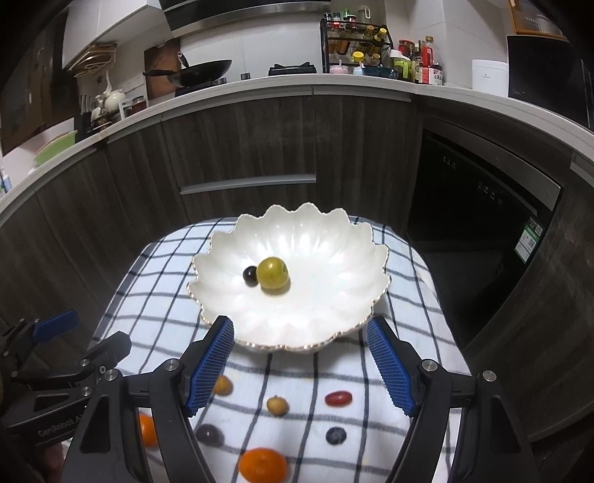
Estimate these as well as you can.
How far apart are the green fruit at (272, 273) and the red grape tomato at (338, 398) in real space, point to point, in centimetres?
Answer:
18.7
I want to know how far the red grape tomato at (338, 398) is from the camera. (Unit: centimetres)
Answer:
21.1
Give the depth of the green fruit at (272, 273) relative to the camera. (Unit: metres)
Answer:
0.322
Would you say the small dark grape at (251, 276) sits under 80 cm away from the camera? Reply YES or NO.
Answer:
YES
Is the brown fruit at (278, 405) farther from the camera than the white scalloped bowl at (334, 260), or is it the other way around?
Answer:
white scalloped bowl
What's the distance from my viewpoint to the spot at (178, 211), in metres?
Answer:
0.946
